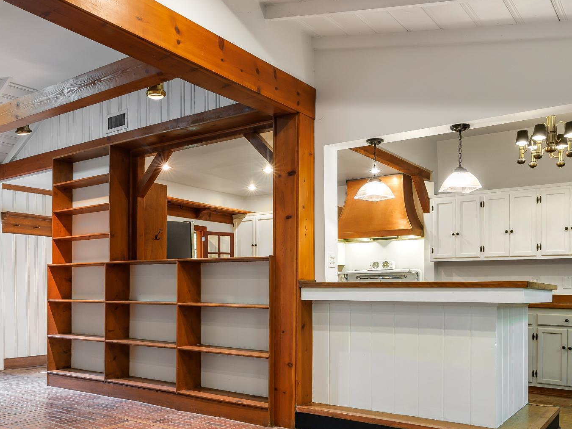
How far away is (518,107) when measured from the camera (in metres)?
4.01

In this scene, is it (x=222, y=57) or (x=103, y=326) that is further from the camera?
(x=103, y=326)

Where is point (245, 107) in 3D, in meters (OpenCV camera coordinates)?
(-0.38, -0.91, 4.90)

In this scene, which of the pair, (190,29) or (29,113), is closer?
(190,29)

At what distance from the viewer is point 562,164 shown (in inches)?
228

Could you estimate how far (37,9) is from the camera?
287cm

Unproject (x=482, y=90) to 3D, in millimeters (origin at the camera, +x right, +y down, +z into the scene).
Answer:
(1420, -862, 4149)

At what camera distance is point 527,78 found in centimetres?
401

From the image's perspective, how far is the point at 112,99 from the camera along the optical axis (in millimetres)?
5984

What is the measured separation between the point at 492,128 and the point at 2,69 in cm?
592

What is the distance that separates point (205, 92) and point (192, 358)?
260 cm

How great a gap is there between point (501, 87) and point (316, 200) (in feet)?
5.43

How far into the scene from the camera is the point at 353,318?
4.38 m

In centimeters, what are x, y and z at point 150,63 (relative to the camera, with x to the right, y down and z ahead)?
(-88, -94, 354)

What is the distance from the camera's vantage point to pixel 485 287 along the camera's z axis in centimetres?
371

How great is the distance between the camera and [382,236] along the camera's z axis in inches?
298

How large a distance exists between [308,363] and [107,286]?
8.58 ft

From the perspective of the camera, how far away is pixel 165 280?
567 cm

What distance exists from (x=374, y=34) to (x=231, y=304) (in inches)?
101

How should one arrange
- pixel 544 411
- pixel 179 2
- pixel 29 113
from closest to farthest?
pixel 179 2
pixel 544 411
pixel 29 113

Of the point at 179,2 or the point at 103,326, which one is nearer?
the point at 179,2

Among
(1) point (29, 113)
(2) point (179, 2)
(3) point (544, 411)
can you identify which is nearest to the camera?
(2) point (179, 2)

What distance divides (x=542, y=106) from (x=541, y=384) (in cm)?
370
